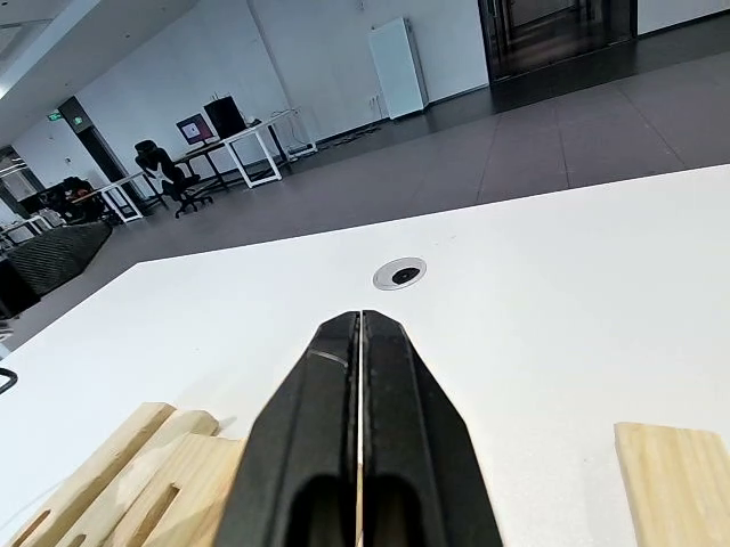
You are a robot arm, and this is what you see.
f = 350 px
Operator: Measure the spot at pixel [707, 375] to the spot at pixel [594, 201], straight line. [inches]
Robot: Close to 8.6 inches.
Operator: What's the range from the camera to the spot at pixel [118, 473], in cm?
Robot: About 24.6 centimetres from the camera.
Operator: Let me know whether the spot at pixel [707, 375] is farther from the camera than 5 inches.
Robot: Yep.
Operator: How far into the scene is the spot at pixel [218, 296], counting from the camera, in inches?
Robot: I'd say 18.9 inches.
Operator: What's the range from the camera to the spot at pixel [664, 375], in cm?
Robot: About 18.8 centimetres.
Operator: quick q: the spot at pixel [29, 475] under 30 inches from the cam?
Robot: Yep.
